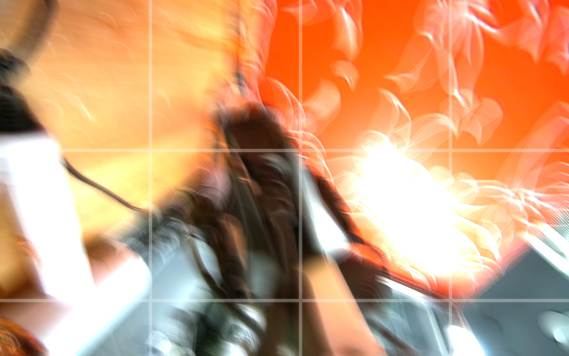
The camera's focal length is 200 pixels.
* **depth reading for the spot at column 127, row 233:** 31.5 cm
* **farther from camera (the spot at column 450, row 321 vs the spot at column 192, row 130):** the spot at column 450, row 321
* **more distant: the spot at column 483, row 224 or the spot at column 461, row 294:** the spot at column 461, row 294
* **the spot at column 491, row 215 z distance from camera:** 58.9 cm
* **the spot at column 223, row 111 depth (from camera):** 46.0 cm
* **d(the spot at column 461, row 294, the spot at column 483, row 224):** 29.6 cm
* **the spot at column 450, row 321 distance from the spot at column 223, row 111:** 95.5 cm
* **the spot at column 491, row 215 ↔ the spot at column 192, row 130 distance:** 83.8 cm
